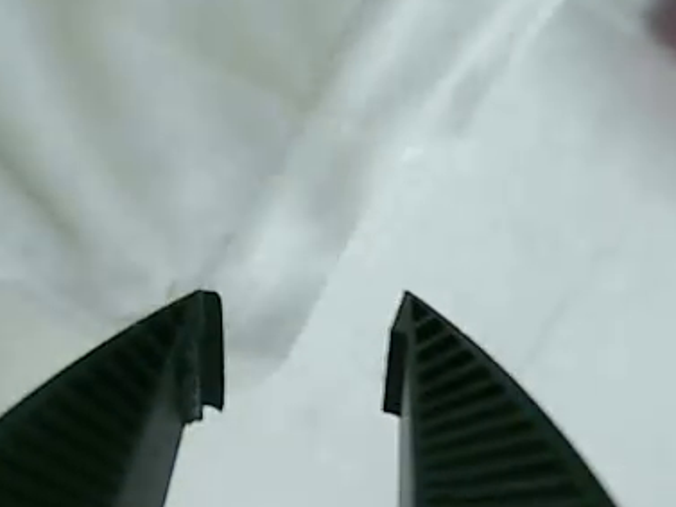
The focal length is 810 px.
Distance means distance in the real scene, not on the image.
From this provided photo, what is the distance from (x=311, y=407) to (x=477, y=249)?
5.5cm

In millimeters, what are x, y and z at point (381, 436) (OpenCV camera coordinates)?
(10, 44, 205)

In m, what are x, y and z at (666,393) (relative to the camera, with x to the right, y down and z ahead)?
(0.077, 0.033, 0.208)

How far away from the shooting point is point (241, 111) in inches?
6.59

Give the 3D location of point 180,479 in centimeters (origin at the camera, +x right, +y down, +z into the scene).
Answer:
(-3.9, 5.6, 20.4)

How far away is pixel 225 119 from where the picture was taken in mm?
168

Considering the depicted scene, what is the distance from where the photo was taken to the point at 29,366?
18.7 cm

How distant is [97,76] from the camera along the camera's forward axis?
16.1cm

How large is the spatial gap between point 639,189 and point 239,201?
0.283 feet

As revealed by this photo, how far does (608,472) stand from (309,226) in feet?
0.330

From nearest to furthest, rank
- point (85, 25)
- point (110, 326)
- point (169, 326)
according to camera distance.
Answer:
1. point (169, 326)
2. point (85, 25)
3. point (110, 326)

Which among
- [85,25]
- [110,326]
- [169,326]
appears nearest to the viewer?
[169,326]

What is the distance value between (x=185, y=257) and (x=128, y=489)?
9.2 centimetres

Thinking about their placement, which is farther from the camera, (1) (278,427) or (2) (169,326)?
(1) (278,427)

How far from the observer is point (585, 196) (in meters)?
0.184

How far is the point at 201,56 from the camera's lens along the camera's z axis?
162mm

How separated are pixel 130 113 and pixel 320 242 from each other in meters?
0.050

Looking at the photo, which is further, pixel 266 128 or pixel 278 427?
pixel 278 427

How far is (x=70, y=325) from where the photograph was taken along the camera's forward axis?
18.4 centimetres

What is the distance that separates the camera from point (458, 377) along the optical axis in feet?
0.374

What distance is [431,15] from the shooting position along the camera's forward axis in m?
0.163

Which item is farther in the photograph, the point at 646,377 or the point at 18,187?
the point at 646,377

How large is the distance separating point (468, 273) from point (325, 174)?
41 mm
